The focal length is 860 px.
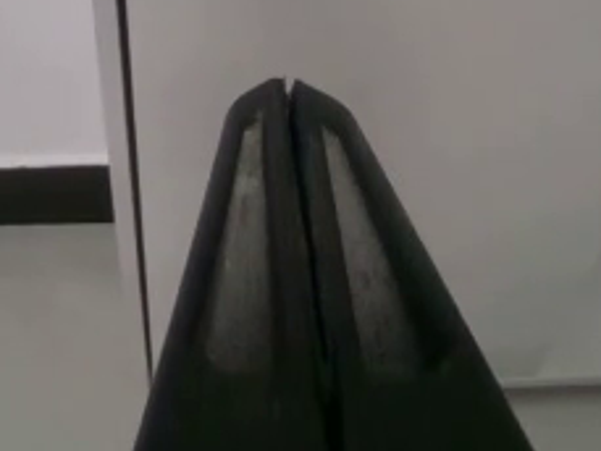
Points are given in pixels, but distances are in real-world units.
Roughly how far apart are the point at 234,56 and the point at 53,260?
0.532 m

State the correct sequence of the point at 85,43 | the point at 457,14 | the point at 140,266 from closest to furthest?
the point at 457,14, the point at 140,266, the point at 85,43

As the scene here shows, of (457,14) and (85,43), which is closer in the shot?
(457,14)

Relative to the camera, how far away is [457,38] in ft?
1.273

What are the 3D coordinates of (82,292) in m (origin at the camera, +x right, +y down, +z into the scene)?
(-0.213, 0.064, 0.832)

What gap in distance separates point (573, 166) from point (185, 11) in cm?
22.8

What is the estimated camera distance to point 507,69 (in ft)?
1.333

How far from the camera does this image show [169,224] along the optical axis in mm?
451

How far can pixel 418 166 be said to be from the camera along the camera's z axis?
44.8 centimetres

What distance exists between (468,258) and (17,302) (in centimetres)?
48.1

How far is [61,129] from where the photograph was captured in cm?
80.2

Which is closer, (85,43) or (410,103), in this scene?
(410,103)

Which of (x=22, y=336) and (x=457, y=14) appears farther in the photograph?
(x=22, y=336)

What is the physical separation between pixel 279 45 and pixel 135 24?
64mm

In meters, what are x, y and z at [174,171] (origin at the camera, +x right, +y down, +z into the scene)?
(-0.063, -0.027, 0.422)

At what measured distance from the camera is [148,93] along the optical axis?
38.2 cm

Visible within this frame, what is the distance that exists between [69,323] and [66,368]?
0.046m

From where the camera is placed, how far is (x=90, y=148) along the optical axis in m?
0.821

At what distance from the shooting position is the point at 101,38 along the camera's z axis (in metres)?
0.351

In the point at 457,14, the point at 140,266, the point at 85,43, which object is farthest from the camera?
the point at 85,43

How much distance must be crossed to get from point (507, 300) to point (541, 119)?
15.4 centimetres

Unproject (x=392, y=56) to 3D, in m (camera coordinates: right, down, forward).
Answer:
(0.040, -0.077, 0.390)

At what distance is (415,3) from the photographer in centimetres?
36.9
